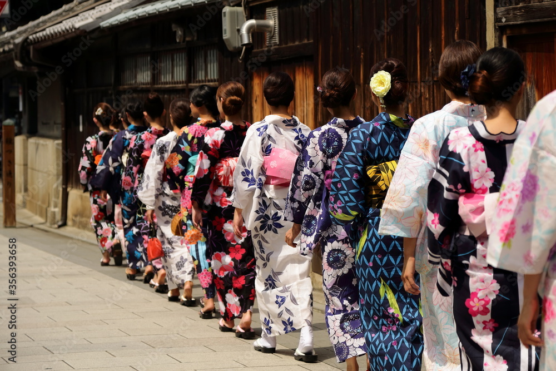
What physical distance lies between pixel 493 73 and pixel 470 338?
45.2 inches

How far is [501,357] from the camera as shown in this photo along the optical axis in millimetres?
5952

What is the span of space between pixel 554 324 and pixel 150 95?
425 inches

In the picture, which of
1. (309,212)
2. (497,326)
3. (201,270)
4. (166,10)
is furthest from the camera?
(166,10)

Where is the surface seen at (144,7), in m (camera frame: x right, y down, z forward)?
(-1.83, -2.45, 19.42)

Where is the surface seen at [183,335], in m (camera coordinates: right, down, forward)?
(-0.78, 1.23, 11.55)

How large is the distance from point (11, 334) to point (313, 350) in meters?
2.77

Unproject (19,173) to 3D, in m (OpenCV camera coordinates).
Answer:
(-6.43, -0.29, 35.12)

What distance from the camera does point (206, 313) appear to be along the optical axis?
12.8 m

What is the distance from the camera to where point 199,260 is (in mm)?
12930

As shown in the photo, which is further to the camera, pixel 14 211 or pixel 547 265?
pixel 14 211

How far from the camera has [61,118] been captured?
28.1 metres

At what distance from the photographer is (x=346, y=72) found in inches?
358

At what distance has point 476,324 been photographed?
19.8 feet

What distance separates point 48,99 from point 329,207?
23.8 m

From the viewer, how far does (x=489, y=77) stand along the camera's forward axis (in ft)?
19.6

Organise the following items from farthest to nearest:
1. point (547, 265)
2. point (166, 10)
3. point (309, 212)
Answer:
point (166, 10), point (309, 212), point (547, 265)

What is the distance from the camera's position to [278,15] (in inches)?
620

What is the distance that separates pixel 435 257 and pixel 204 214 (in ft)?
18.9

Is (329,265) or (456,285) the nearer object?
(456,285)

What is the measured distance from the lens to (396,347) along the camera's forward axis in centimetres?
786

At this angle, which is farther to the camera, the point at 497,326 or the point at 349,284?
the point at 349,284

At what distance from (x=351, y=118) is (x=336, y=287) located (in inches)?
43.9
